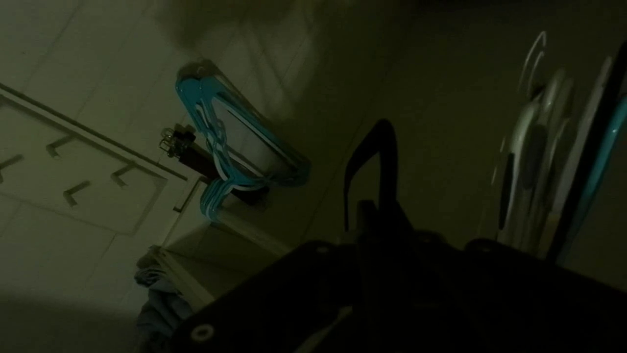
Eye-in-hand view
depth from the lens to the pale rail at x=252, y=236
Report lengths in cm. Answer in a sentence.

From the viewpoint of this photo, the pale rail at x=252, y=236 is 65.0 centimetres away.

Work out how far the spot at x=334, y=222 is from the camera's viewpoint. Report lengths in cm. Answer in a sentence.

Judging by eye, the spot at x=334, y=222 is 103.9 centimetres from the camera.

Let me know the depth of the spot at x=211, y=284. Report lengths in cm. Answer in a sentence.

The spot at x=211, y=284 is at a depth of 70.0 centimetres.

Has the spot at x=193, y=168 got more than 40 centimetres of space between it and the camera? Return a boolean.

True

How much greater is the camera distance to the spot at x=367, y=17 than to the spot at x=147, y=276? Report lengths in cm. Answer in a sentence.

In this image, the spot at x=367, y=17 is behind the spot at x=147, y=276 by roughly 30.6 centimetres.

